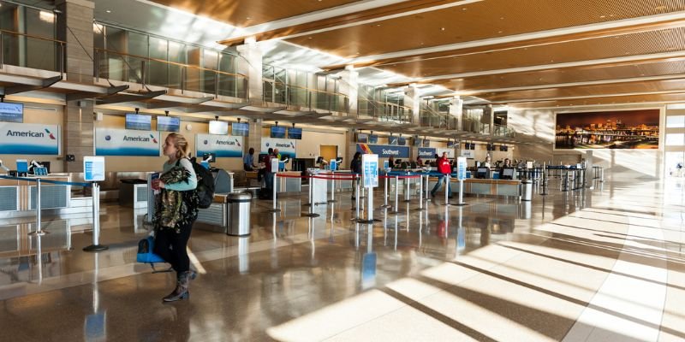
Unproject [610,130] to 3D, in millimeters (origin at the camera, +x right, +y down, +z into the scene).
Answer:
(25615, -3893, 41719)

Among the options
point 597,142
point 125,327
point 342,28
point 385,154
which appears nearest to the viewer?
point 125,327

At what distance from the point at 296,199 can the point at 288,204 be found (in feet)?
5.70

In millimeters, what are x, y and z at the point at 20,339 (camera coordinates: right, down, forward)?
(-2488, 1298, 3363)

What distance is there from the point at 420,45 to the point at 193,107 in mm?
9617

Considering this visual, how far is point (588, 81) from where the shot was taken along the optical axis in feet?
88.8

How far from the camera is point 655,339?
3.63m

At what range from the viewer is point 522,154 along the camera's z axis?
48969mm

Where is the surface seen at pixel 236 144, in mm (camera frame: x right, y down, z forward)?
(-4785, -1182, 19719)

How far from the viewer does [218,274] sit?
17.6 feet

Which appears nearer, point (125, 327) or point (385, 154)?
point (125, 327)

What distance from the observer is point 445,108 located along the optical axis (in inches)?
1390

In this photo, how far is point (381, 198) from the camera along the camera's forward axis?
51.6 feet

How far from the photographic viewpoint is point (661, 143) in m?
39.3

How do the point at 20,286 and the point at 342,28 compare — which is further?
the point at 342,28

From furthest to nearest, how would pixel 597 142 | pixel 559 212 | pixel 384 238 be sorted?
1. pixel 597 142
2. pixel 559 212
3. pixel 384 238

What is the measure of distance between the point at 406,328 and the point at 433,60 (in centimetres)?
1859

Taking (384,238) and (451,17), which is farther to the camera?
(451,17)

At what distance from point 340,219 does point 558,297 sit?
20.4 ft

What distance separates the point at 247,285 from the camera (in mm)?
4914

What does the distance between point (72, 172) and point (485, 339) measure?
14031mm

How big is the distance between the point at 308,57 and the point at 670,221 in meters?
15.4

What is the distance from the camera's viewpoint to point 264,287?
4867mm
